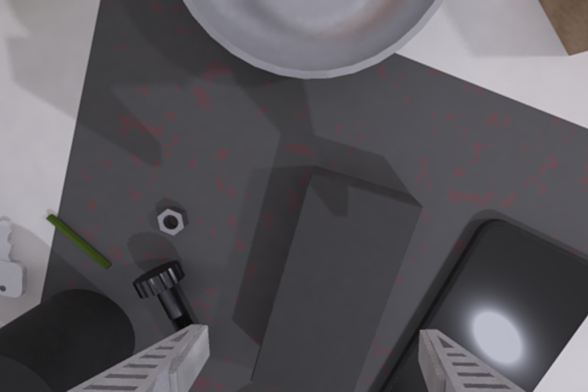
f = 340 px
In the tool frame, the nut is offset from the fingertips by 3 inches left, 1 inch up and 3 inches forward.
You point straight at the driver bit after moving 5 inches left and 0 inches up.
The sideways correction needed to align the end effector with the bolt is 3 inches left.
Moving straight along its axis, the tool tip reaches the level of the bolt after 2 inches.
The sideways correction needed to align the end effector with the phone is 4 inches right.
